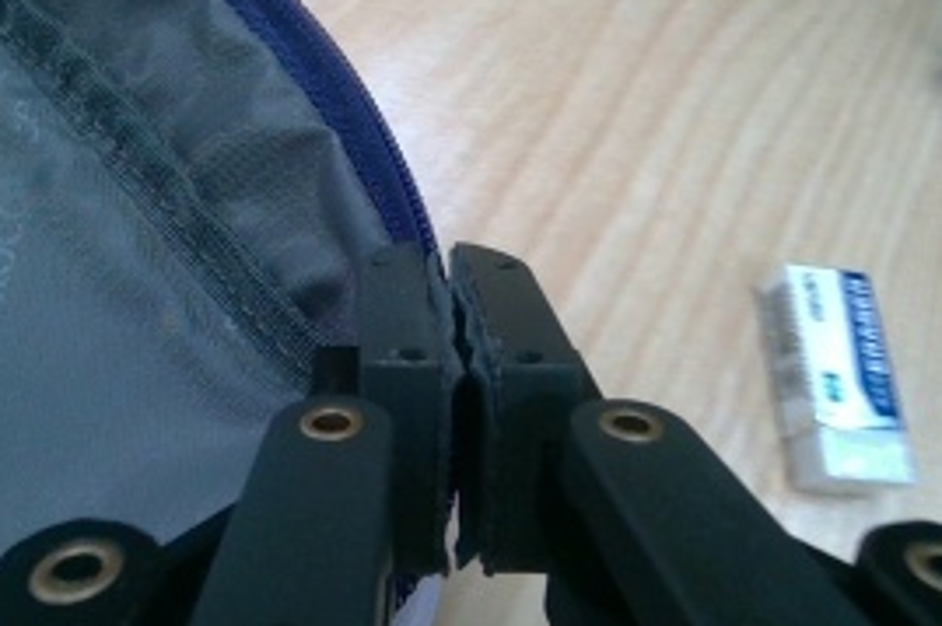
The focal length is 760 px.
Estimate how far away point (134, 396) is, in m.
0.125
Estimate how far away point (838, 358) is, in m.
0.143
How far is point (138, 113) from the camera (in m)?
0.148
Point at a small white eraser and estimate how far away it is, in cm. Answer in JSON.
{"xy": [845, 435], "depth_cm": 13.7}
